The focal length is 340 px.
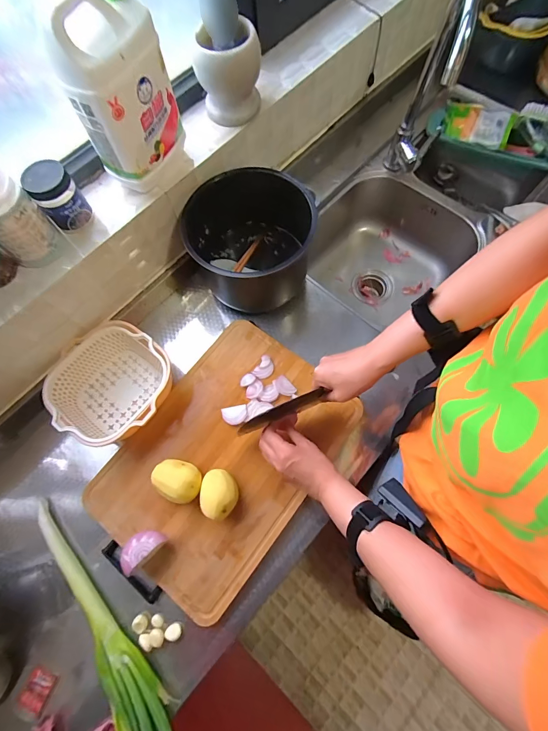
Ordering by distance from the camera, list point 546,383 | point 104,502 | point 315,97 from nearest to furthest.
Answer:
1. point 546,383
2. point 104,502
3. point 315,97

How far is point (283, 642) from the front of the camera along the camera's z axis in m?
1.154

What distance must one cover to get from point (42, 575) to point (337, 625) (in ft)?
3.062

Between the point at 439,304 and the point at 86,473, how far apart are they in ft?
3.494

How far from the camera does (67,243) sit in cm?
58.0

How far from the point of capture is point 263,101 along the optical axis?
0.657 m

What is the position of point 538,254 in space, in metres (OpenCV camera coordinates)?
(0.260, -0.109, 0.338)

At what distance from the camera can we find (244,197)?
27.63 inches

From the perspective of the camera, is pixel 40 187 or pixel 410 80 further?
pixel 410 80

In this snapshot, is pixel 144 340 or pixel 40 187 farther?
pixel 144 340

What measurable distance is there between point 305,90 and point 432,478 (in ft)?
2.519

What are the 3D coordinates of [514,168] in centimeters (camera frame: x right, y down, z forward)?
(61.2, -50.2, 87.6)

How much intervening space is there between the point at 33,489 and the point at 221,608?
2.271ft

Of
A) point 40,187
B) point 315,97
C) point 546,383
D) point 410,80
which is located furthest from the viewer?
point 410,80

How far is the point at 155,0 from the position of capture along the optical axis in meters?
0.522

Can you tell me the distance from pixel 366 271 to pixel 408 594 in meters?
0.796

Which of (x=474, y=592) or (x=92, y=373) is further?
(x=92, y=373)

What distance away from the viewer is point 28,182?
0.498m

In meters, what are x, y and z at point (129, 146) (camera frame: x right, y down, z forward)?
(-0.212, -0.320, 0.504)

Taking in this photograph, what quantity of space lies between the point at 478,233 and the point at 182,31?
0.701m

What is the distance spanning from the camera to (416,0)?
2.649ft

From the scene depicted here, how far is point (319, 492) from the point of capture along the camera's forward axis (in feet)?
1.620

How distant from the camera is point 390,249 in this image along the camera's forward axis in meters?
0.965
